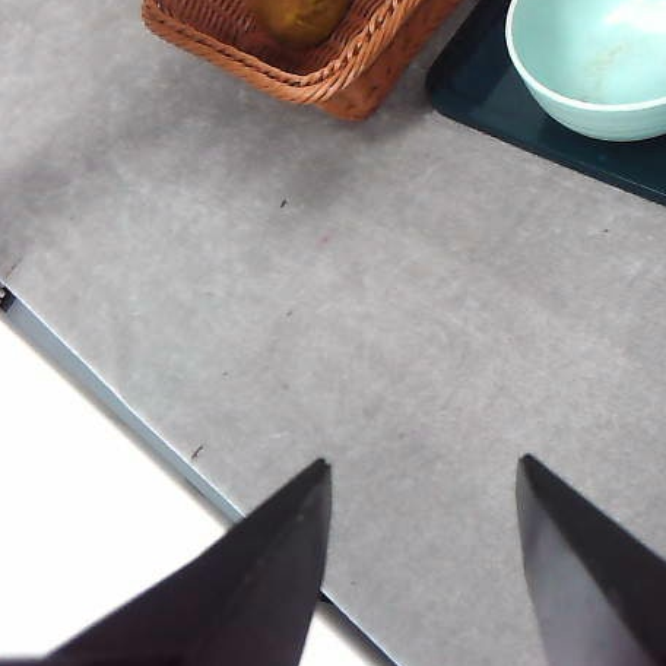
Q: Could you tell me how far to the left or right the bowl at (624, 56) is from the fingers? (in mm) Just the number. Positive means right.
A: +113
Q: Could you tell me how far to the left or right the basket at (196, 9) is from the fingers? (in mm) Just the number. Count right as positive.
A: -154
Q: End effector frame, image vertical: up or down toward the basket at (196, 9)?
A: up
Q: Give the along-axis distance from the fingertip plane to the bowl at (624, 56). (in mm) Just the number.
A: 291
